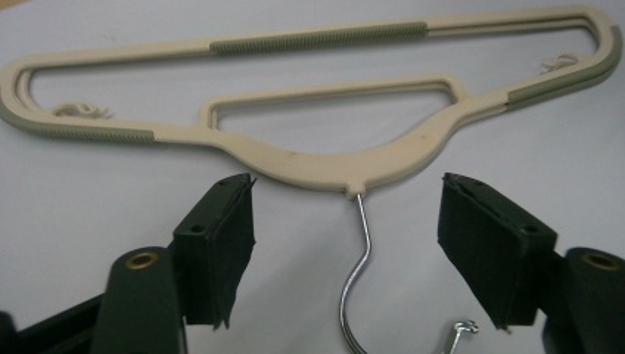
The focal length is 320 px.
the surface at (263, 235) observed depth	15.0 cm.
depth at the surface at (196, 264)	6.6 cm.
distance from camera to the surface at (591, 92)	19.9 cm.
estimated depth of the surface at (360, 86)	20.0 cm.
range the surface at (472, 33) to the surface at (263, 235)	21.0 cm.
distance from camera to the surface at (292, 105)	19.5 cm.
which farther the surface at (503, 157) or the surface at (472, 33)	The surface at (472, 33).
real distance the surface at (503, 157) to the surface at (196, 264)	16.9 cm.
